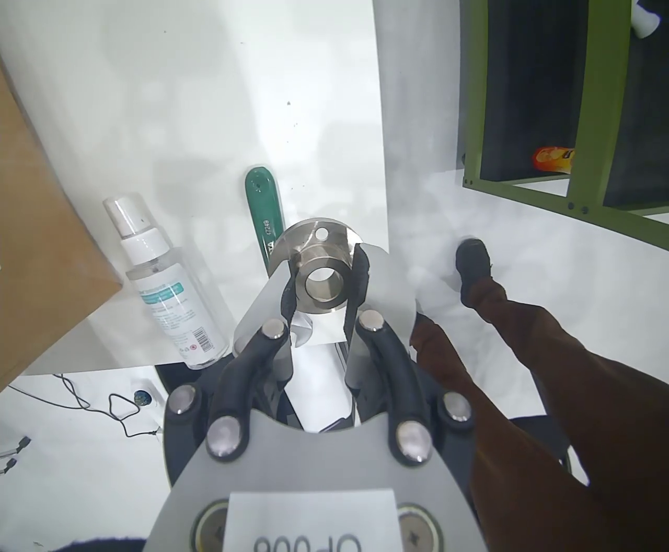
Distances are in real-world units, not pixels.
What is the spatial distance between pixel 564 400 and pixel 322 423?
22.79 inches

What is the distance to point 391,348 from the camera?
0.259 feet

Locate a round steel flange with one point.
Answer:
[314,239]

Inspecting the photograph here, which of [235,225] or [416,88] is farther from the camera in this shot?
[416,88]

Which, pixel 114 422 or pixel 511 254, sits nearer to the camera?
pixel 511 254

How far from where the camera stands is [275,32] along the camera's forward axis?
0.143 meters

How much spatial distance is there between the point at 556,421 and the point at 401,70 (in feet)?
2.954

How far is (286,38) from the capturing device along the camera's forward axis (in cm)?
14.4

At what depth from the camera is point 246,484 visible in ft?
0.162

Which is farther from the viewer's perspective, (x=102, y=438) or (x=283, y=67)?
(x=102, y=438)

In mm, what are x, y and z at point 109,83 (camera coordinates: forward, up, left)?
(150, 116, 140)

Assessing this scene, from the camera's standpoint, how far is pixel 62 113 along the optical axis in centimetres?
15.5

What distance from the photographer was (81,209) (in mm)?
184

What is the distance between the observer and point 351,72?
0.496 feet

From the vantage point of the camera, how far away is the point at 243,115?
0.527 feet

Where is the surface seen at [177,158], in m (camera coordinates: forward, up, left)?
(0.171, 0.073, 0.103)

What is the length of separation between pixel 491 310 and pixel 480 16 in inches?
30.15

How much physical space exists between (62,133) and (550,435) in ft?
3.551
